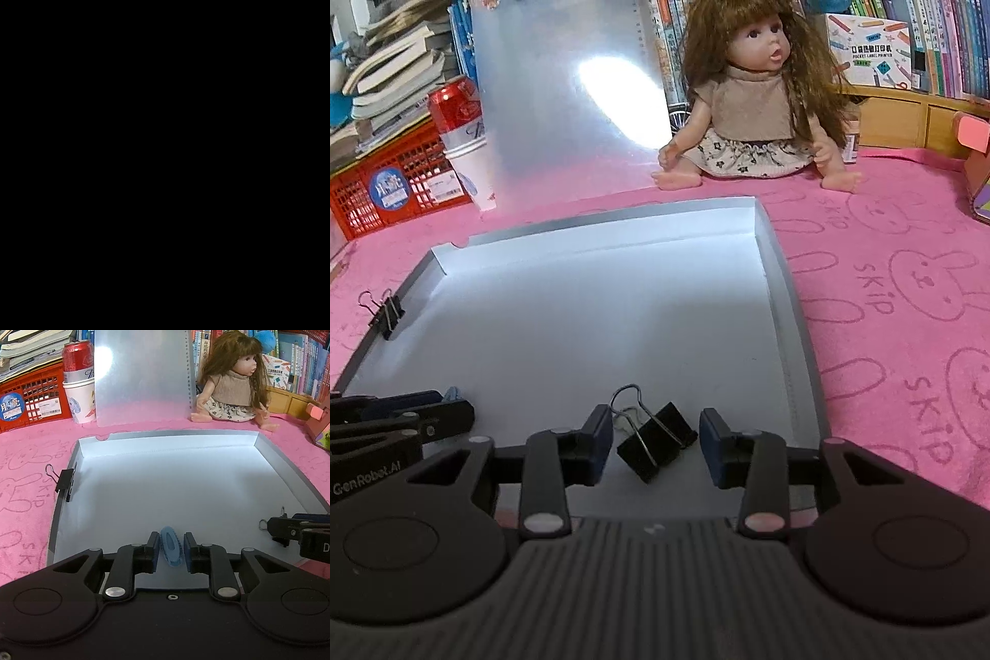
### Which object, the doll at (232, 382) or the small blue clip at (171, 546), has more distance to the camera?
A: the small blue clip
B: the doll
B

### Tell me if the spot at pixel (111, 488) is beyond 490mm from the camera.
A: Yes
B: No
B

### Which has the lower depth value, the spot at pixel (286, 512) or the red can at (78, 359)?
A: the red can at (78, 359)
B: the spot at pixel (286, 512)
B

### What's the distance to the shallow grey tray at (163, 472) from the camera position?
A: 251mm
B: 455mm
A

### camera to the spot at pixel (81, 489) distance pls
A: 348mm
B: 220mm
B

